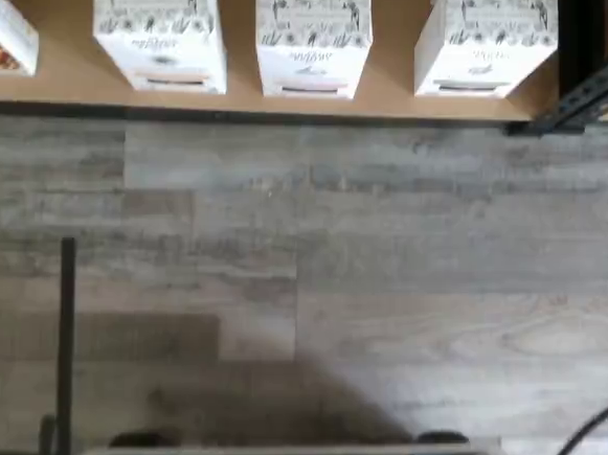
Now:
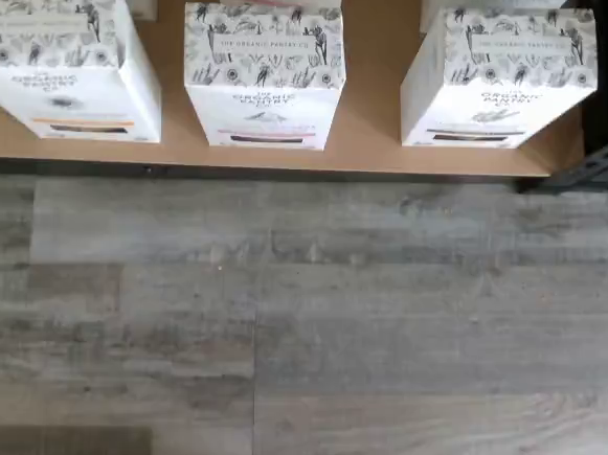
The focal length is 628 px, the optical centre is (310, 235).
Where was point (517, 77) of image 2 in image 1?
[498, 39]
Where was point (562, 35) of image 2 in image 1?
[532, 7]
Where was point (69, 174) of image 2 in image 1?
[152, 119]
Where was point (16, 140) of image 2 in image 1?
[117, 92]
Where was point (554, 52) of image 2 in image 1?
[526, 20]
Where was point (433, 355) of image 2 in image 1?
[437, 263]
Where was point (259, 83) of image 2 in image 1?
[309, 44]
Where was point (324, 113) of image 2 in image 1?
[356, 68]
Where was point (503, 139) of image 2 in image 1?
[493, 89]
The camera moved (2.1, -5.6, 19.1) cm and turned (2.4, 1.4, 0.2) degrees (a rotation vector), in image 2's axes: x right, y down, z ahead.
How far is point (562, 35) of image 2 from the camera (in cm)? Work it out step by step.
In image 1: (532, 7)
Lens distortion: small
Without the rotation = (532, 7) rotated by (-2.4, -1.4, -0.2) degrees = (511, 37)
Parallax in x = 511 - 562 = -51 px
Pixels from centre = 511 - 310 = 201 px
Depth = (focal length × move right - pixels from centre × move ahead) / parallax = (628 × 2.1 - 201 × 19.1) / (-51) = (1318.8 - 3839.1) / (-51) = -2520.3 / (-51) = 49.4 cm
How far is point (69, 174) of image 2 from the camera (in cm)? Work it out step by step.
In image 1: (152, 119)
Lens distortion: small
Without the rotation = (152, 119) rotated by (-2.4, -1.4, -0.2) degrees = (136, 146)
Parallax in x = 136 - 69 = 67 px
Pixels from centre = 136 - 310 = -174 px
Depth = (focal length × move right - pixels from centre × move ahead) / parallax = (628 × 2.1 - (-174) × 19.1) / 67 = (1318.8 - (-3323.4)) / 67 = 4642.2 / 67 = 69.3 cm
